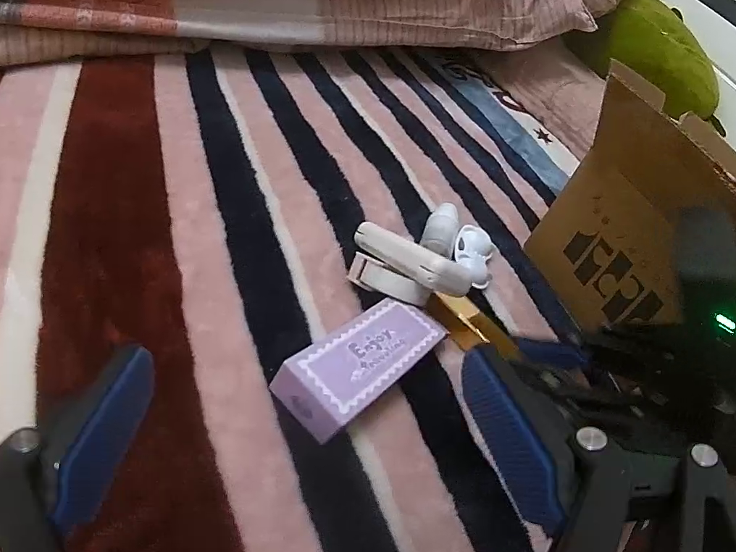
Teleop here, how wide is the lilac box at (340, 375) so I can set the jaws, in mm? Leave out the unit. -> 36
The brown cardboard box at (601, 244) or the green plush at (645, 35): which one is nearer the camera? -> brown cardboard box
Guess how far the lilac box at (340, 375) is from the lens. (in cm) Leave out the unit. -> 18.7
